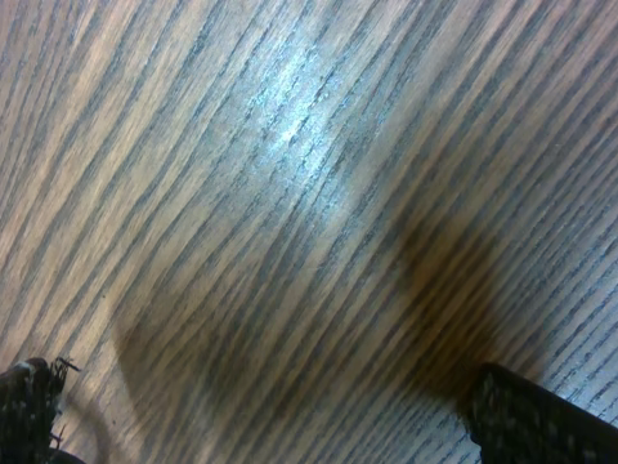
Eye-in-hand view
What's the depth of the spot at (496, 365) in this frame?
Somewhere near 0.094 meters.
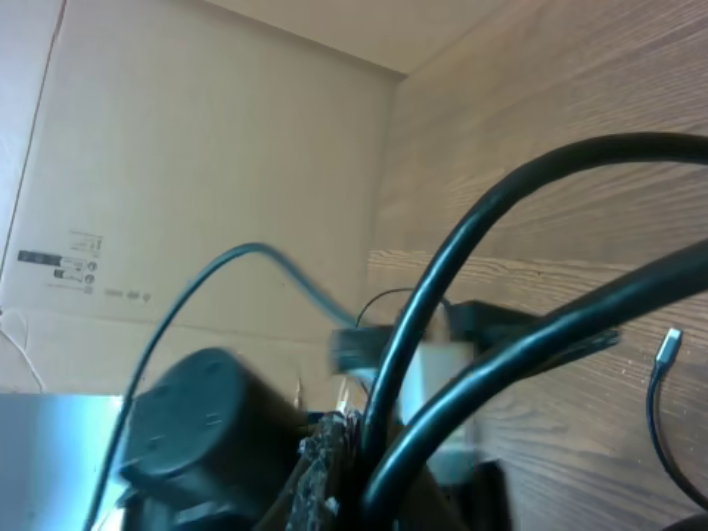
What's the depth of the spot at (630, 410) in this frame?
Somewhere near 0.393 meters.
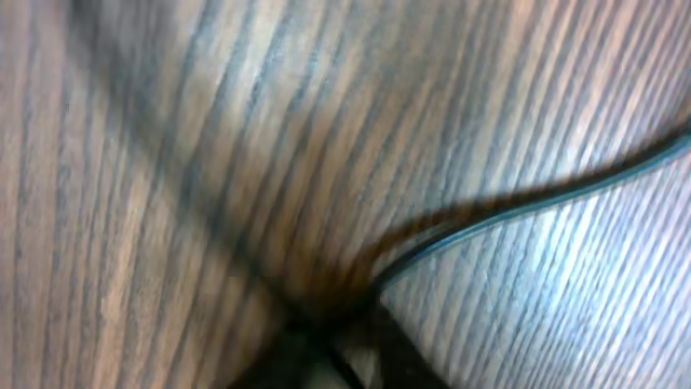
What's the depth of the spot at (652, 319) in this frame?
Somewhere near 0.096 meters.
